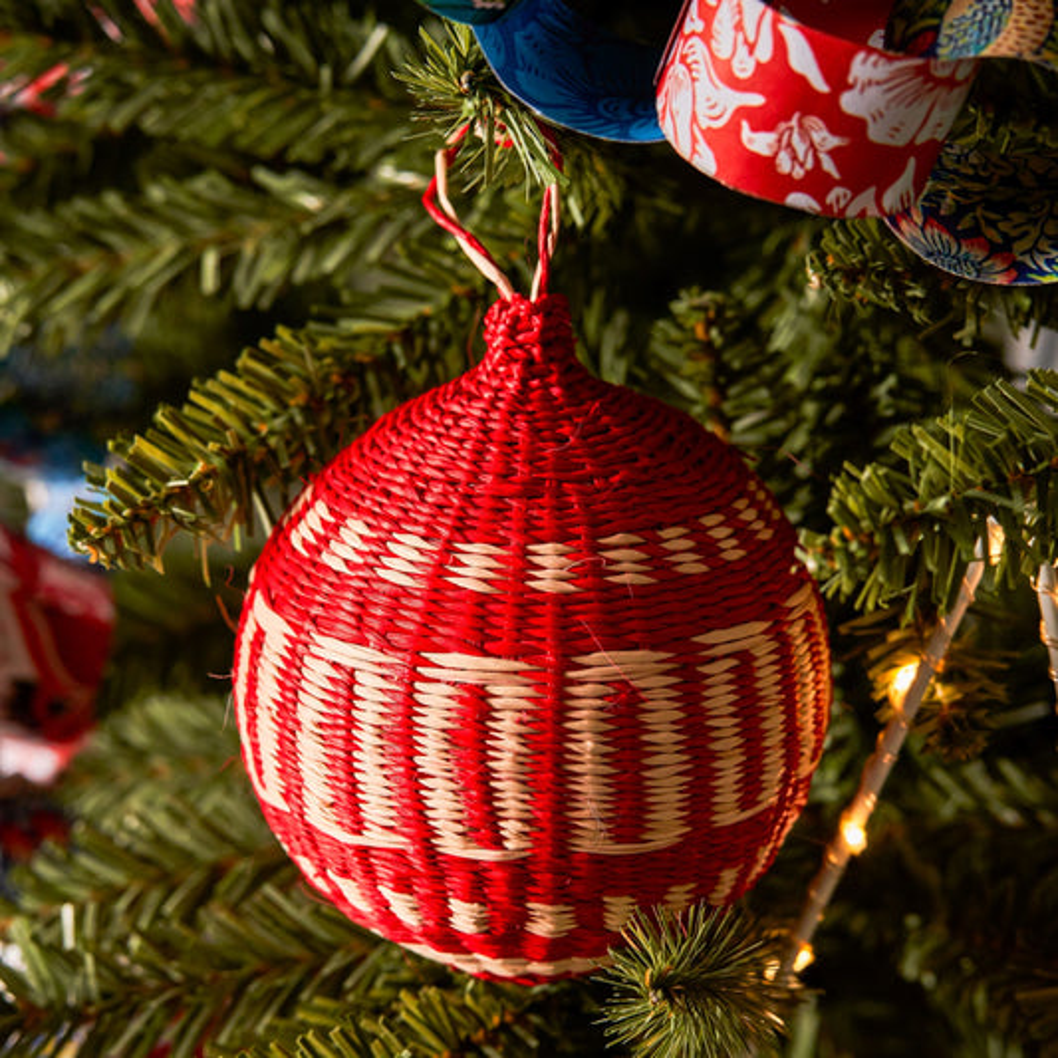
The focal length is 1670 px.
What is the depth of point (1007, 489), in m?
0.207
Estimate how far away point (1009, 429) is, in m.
0.209
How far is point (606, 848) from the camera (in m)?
0.221
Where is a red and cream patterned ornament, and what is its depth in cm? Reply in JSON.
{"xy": [532, 663], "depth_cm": 21.2}
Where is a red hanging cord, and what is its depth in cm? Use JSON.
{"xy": [471, 243], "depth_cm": 22.7}
